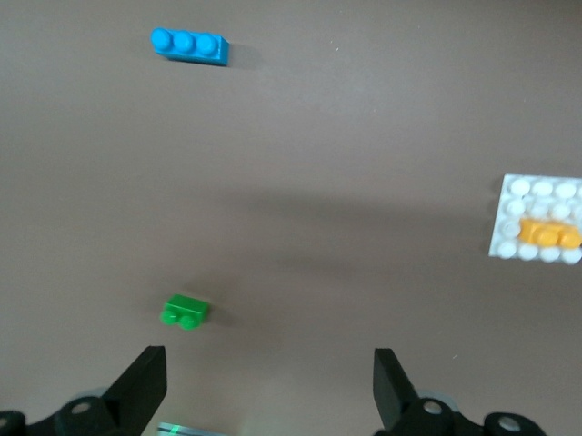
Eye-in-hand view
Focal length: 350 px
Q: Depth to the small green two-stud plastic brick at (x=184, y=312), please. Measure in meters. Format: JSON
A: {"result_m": 0.582}
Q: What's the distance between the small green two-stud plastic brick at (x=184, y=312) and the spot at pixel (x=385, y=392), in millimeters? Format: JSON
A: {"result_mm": 508}
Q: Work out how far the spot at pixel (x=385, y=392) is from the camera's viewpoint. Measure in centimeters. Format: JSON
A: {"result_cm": 13.0}
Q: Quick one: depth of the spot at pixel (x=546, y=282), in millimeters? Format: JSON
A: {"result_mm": 555}
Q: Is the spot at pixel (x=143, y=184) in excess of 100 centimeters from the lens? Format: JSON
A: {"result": false}
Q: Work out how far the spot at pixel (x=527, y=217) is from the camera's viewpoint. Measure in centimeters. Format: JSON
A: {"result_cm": 52.1}
